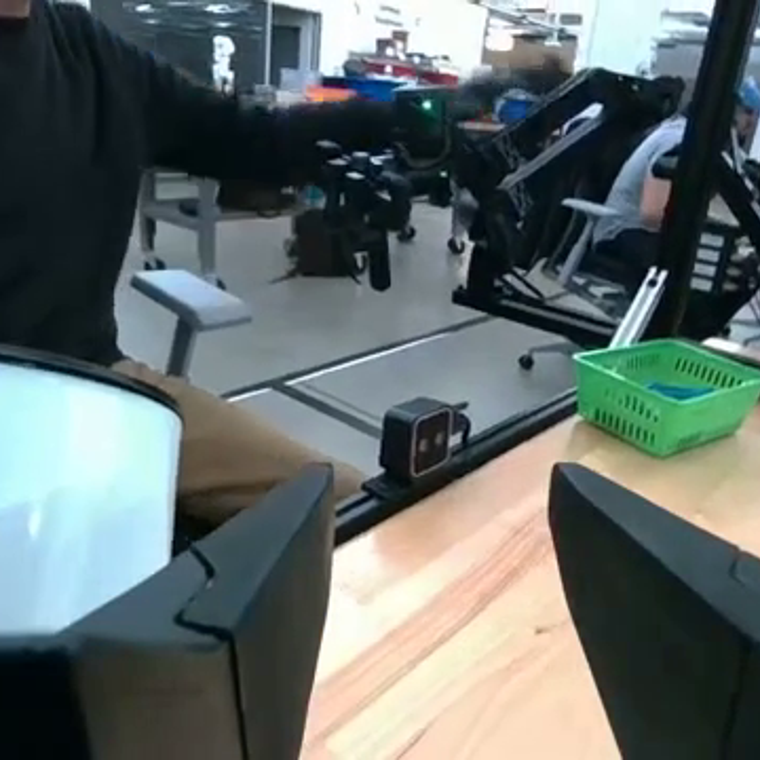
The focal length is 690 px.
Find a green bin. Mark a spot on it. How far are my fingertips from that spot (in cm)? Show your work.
Where the fingertips would meet: pixel (454, 490), depth ≈ 10.9 cm
Green bin: pixel (666, 423), depth ≈ 54.8 cm
Forward = object depth - fingertip depth = 54.8 - 10.9 = 43.9 cm
Right of the fingertips ≈ 21.2 cm
Down from the fingertips ≈ 2.1 cm
Distance = √(forward² + right² + down²) = √(43.9² + 21.2² + 2.1²) = 48.8 cm
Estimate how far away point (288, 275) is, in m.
4.244
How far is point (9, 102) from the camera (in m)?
0.620
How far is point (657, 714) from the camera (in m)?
0.073
